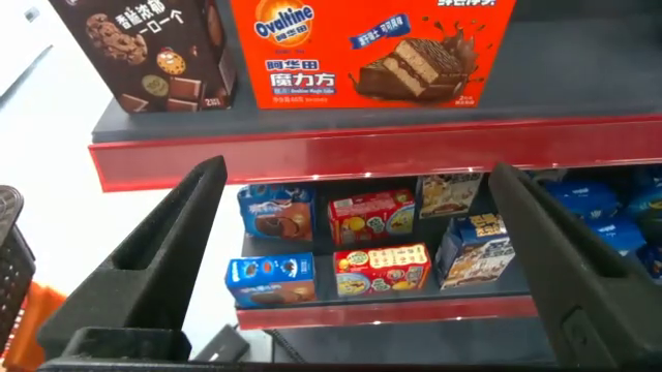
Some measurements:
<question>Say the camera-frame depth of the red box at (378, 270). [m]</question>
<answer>About 0.529 m from the camera.</answer>
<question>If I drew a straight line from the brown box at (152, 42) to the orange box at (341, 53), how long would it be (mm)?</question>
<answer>Approximately 131 mm.</answer>
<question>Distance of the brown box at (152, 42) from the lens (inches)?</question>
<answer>The camera is 9.2 in from the brown box at (152, 42).</answer>
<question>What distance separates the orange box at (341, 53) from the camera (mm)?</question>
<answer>Maybe 233 mm.</answer>
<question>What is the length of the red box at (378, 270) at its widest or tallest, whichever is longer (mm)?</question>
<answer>Around 148 mm, longest side.</answer>
